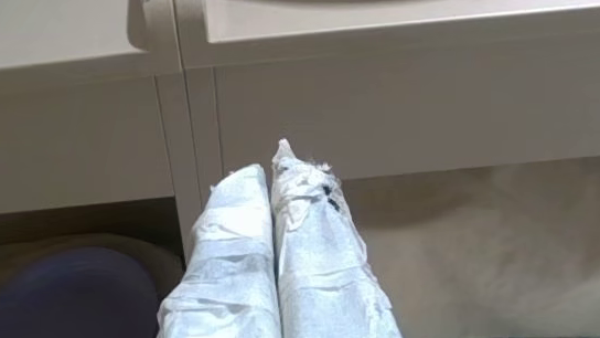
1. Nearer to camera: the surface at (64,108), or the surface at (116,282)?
The surface at (64,108), by the look of it.
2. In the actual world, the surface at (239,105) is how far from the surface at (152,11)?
My estimate is 6.9 centimetres.
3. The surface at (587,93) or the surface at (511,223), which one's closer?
The surface at (587,93), it seems.
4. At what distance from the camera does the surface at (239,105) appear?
Estimated at 38.1 centimetres.
